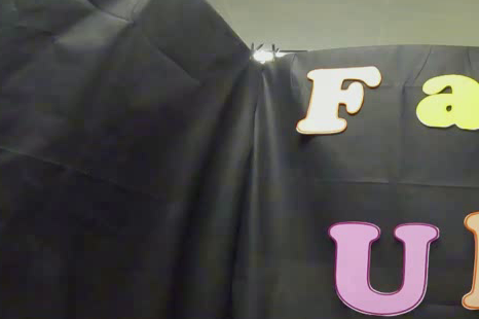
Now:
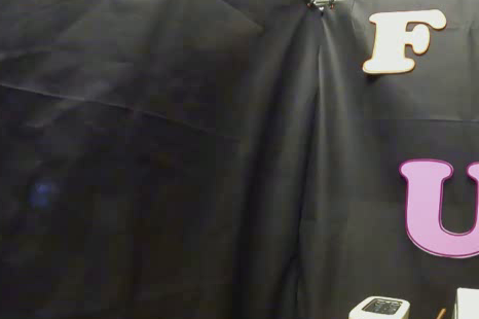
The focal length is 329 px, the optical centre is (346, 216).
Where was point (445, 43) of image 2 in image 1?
[378, 102]
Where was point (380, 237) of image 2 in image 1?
[311, 296]
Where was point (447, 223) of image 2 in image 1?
[376, 283]
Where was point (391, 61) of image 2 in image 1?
[324, 121]
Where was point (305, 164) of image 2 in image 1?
[236, 222]
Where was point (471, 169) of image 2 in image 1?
[398, 231]
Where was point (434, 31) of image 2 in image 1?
[368, 89]
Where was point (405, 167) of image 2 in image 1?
[334, 229]
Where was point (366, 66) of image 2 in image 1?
[300, 126]
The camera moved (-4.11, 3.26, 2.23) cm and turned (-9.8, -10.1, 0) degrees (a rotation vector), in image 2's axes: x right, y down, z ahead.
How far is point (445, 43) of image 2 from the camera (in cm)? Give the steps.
Same point in image 1: (378, 102)
Lens distortion: too large to triangulate
Depth ≈ 91.8 cm
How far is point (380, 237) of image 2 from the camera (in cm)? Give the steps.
Same point in image 1: (311, 296)
Lens distortion: too large to triangulate
Depth ≈ 95.7 cm
